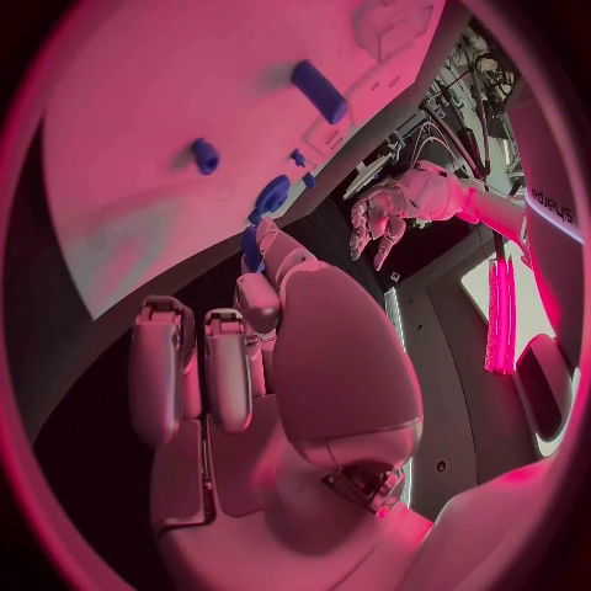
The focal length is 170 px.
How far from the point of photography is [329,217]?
2.127 meters

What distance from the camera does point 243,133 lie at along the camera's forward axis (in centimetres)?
9.7

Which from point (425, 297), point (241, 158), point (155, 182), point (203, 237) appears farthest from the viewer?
point (425, 297)

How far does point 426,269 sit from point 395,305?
2.764ft

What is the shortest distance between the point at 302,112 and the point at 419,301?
2.789 metres

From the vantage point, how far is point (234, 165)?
0.125 metres

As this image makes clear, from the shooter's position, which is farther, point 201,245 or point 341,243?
point 341,243

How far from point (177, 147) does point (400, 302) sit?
3045 millimetres

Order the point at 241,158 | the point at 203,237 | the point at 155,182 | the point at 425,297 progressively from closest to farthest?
the point at 155,182, the point at 241,158, the point at 203,237, the point at 425,297

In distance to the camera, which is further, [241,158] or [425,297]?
[425,297]

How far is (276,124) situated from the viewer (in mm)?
114

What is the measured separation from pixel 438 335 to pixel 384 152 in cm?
173.6

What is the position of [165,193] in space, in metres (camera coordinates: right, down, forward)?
(-0.088, -0.057, 0.089)

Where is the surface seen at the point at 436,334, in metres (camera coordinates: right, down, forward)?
(1.770, 0.385, 1.535)

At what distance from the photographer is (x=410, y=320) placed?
6.624 feet

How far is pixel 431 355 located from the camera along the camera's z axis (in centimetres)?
143.3

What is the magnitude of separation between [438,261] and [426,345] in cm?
148.1

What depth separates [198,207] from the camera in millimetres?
134

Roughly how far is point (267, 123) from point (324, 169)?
27.8cm

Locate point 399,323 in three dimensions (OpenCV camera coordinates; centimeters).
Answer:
(163.4, 34.2, 216.9)

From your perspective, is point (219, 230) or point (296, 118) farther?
point (219, 230)

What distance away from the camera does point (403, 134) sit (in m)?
0.832

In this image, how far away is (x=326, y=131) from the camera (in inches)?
6.74
